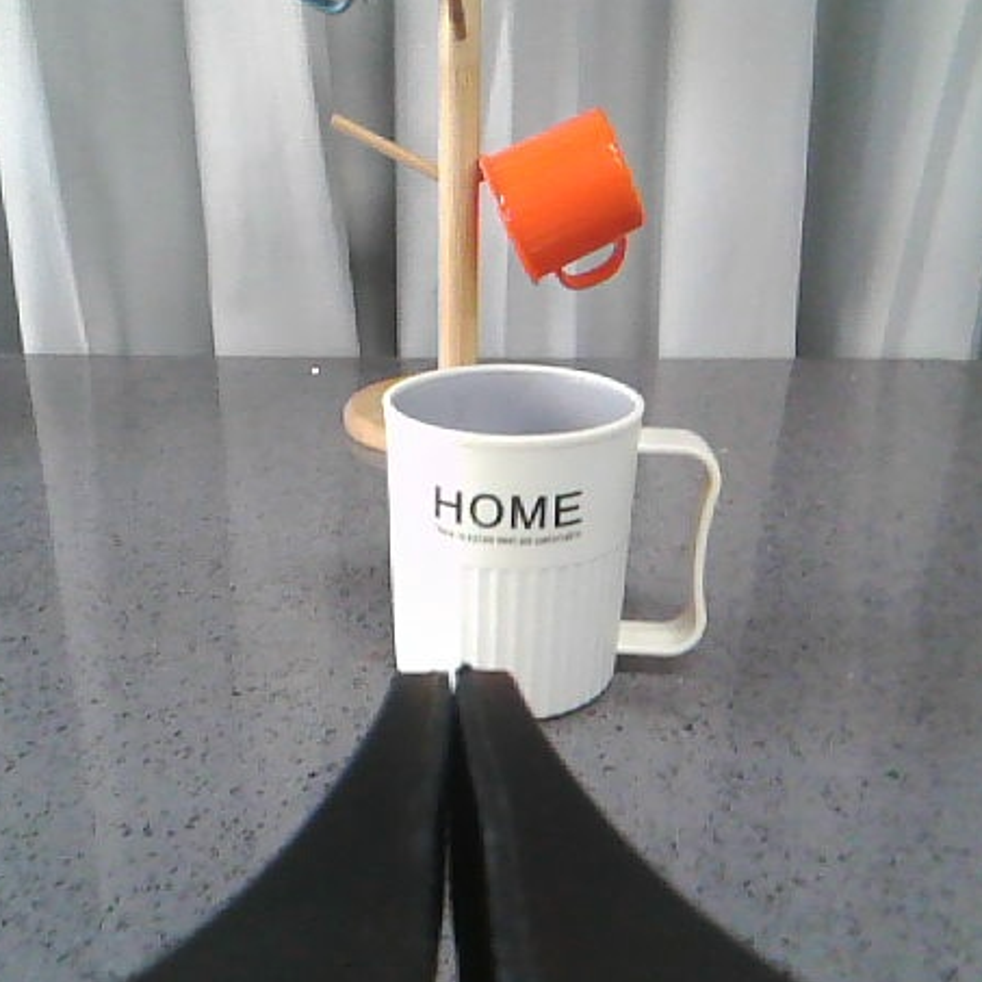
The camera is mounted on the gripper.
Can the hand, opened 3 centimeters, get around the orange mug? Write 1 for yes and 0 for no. 0
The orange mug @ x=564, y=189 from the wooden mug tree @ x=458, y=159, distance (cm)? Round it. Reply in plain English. The estimated distance from the wooden mug tree @ x=458, y=159 to the orange mug @ x=564, y=189 is 6 centimeters.
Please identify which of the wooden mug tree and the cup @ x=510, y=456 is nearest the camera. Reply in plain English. Checking the wooden mug tree against the cup @ x=510, y=456, the one with less depth is the cup.
